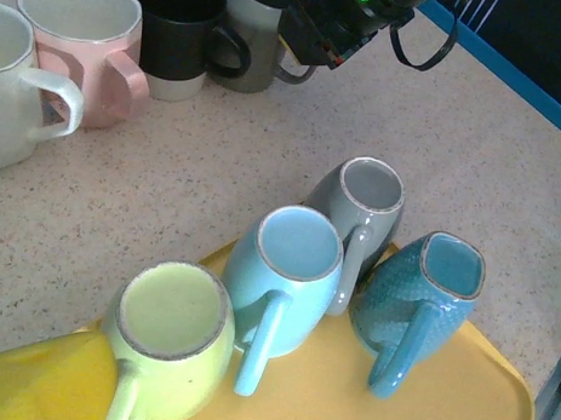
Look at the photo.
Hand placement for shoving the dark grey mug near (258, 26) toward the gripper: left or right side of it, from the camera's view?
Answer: Left.
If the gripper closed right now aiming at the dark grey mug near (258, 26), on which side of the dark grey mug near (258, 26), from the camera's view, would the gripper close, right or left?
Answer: Right.
